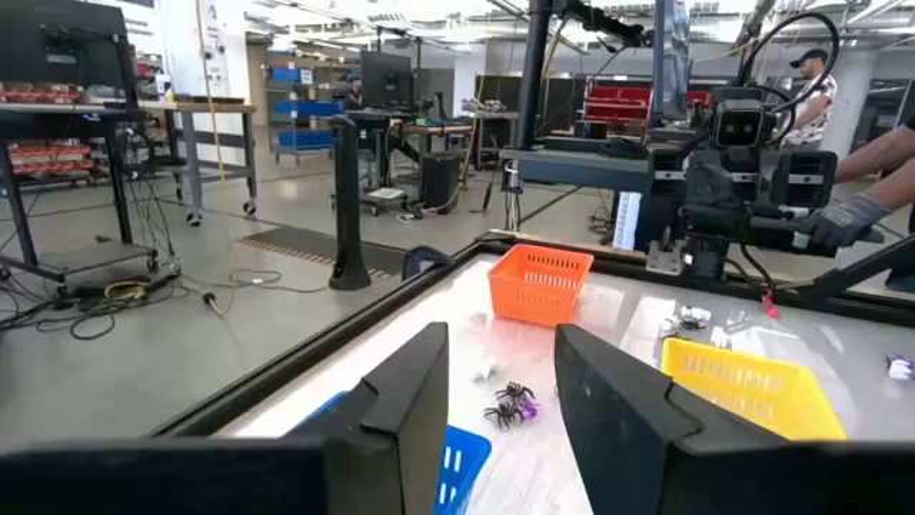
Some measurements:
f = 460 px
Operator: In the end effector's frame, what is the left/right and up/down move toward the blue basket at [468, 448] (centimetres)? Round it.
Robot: Go 1 centimetre left and 14 centimetres down.
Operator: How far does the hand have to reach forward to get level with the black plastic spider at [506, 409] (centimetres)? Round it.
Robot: About 23 centimetres along the axis.
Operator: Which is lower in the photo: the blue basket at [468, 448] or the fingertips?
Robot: In the photo, the blue basket at [468, 448] appears lower than the fingertips.
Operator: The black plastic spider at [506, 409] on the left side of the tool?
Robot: no
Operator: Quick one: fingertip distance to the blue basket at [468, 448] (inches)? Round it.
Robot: My estimate: 8 inches.
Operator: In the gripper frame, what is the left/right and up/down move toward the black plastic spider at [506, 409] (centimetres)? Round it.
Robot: Go 3 centimetres right and 20 centimetres down.
